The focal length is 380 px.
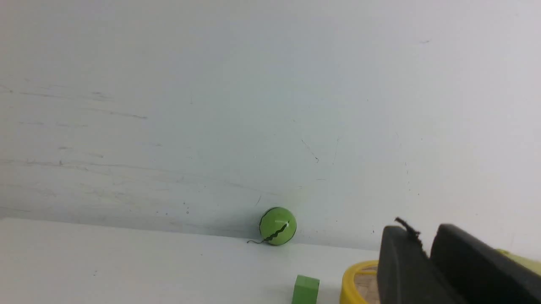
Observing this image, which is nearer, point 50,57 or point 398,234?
point 398,234

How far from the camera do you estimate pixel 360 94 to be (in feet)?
2.522

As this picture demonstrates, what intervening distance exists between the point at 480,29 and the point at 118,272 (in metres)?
0.796

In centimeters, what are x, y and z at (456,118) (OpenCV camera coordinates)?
(38.4, -8.0, 80.0)

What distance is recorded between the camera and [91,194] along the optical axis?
77.9cm

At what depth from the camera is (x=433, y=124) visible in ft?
2.624

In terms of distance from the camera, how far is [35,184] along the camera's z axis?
764 mm

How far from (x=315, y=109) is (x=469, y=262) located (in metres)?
0.687

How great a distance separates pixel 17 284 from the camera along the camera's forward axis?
526mm

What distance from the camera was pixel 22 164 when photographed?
0.753 metres

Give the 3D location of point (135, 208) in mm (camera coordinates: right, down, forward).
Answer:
(-283, 108, 794)

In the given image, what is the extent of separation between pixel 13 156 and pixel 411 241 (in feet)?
2.766

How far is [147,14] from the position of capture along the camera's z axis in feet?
2.295

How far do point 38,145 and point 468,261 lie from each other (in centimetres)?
82.5

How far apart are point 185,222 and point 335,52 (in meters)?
0.465

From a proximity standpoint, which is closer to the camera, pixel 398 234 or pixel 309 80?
pixel 398 234

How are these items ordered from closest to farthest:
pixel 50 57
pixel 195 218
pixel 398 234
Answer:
pixel 398 234
pixel 50 57
pixel 195 218

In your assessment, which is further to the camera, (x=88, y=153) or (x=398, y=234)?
(x=88, y=153)

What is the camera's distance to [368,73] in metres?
0.758

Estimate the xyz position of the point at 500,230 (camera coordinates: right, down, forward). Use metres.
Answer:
(0.524, 0.171, 0.883)

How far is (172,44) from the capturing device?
0.715 m

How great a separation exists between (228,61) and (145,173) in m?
0.282

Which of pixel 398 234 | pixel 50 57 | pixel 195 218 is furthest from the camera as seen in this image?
pixel 195 218
